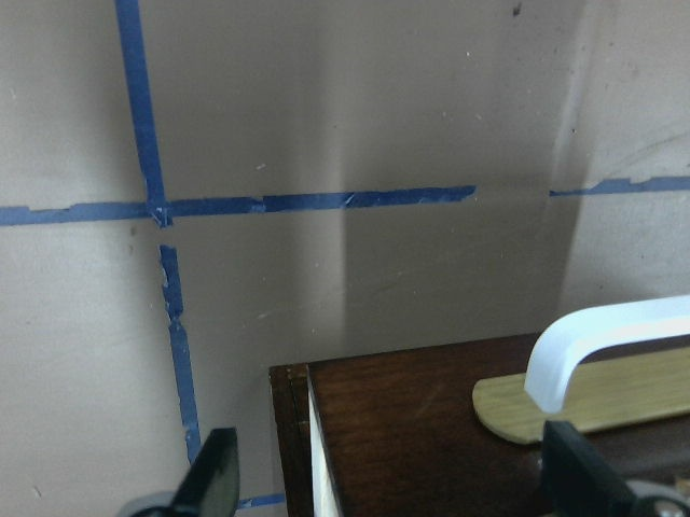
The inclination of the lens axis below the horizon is 62 degrees.
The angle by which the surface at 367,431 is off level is 90 degrees.
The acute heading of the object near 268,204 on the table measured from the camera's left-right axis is 1 degree.
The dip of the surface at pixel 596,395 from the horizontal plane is 84 degrees.
